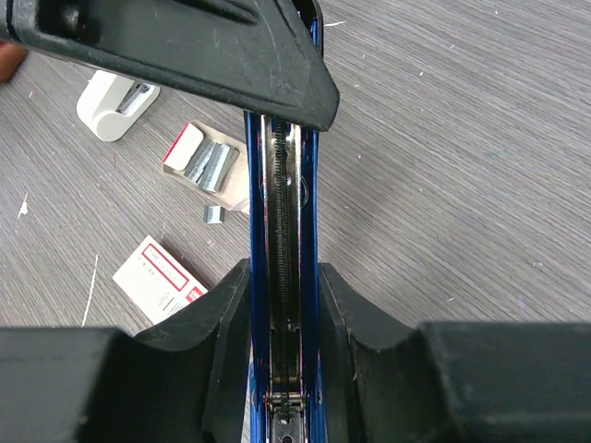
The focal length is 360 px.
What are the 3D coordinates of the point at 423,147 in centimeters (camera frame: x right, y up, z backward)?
(8.3, 4.9, -22.5)

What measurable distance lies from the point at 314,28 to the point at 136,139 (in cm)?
22.1

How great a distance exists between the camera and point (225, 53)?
0.098 metres

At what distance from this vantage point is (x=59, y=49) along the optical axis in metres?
0.081

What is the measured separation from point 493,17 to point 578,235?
15.1 centimetres

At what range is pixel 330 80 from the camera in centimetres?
10.9

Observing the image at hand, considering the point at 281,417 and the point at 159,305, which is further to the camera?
the point at 159,305

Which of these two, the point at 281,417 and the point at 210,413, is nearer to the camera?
the point at 210,413

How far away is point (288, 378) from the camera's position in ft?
0.417

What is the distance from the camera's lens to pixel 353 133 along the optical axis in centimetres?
24.1

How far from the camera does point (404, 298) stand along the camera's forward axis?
0.669ft

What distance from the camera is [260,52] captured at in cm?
10.1

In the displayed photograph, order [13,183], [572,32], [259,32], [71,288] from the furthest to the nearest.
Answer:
[13,183], [71,288], [572,32], [259,32]

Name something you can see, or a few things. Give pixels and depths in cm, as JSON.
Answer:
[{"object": "blue stapler", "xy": [284, 185], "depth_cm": 11.9}, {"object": "red-and-white box", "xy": [158, 278], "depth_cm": 23.2}, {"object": "woodgrain table", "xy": [462, 138], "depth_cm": 22.0}]

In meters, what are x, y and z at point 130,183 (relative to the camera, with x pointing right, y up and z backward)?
(-0.124, 0.033, -0.281)

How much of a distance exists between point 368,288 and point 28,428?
195mm

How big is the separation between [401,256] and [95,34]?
0.586 ft

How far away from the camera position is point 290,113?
0.351 ft
